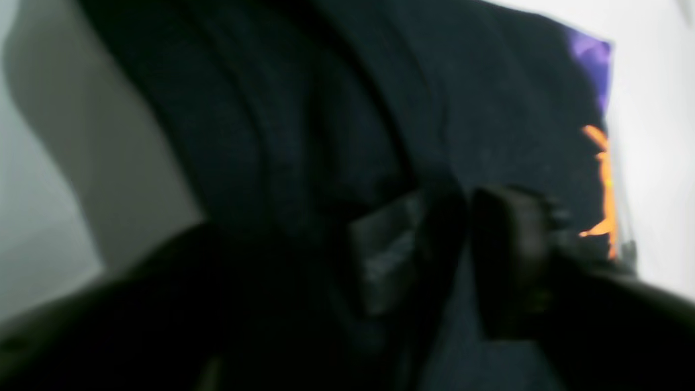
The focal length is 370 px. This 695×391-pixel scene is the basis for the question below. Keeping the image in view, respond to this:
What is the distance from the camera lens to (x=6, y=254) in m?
0.078

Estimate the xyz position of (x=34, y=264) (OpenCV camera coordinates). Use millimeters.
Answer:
(-65, 15, 81)

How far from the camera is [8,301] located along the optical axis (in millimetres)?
78

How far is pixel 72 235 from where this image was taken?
85 millimetres

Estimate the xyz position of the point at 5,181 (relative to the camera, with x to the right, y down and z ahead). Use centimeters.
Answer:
(-6.8, -0.3, 7.8)

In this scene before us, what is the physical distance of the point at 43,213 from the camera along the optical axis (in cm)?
8.3

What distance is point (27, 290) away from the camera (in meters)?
0.080

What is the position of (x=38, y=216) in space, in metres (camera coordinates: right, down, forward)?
(-0.065, 0.005, 0.082)

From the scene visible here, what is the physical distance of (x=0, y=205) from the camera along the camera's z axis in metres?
0.077

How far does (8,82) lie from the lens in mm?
80

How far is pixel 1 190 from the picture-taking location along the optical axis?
0.078m

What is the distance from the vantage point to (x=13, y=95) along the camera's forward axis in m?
0.080
